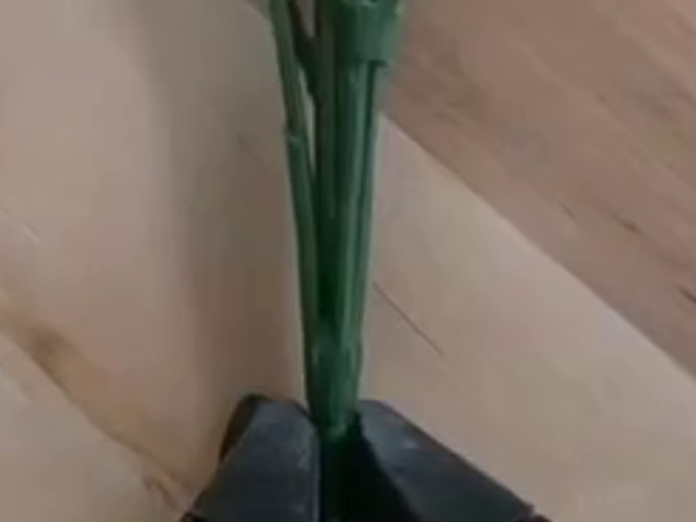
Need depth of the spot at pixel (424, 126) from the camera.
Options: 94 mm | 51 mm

94 mm

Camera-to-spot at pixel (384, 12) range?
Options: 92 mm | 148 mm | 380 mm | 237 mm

92 mm

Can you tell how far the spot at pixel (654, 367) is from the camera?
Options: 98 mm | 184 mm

98 mm

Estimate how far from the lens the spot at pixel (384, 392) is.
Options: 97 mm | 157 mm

97 mm

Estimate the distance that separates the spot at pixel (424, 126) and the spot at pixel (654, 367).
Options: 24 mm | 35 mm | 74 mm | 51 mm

35 mm

